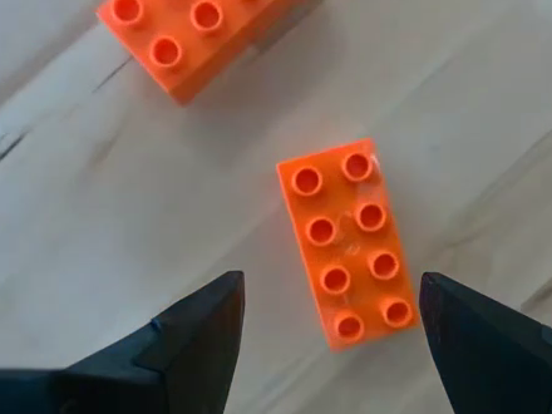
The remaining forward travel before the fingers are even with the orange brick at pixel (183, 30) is 4 centimetres.
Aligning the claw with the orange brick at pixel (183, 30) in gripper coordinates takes 5 centimetres left and 7 centimetres up.
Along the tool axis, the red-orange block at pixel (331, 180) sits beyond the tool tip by 3 centimetres.
